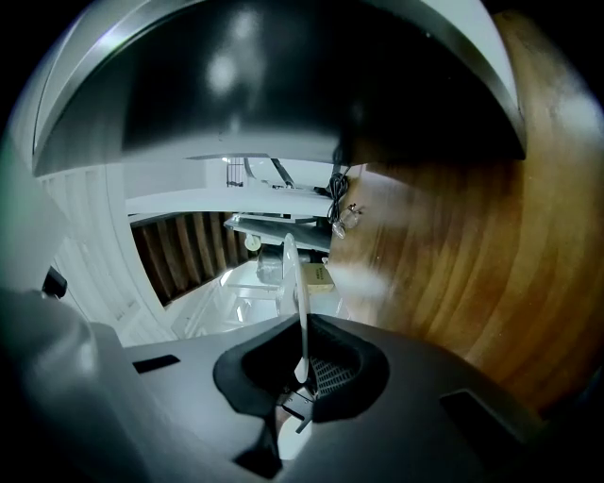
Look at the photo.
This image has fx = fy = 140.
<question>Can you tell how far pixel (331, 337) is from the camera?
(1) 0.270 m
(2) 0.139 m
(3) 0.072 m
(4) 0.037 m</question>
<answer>(3)</answer>
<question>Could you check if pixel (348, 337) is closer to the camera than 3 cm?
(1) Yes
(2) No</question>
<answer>(2)</answer>
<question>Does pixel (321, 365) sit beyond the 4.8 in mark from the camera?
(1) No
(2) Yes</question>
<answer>(1)</answer>
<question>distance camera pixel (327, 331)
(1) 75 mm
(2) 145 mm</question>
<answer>(1)</answer>
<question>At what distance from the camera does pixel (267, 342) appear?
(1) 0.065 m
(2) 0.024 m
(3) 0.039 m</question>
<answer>(1)</answer>
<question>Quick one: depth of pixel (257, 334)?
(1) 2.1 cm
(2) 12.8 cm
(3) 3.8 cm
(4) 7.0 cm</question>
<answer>(4)</answer>
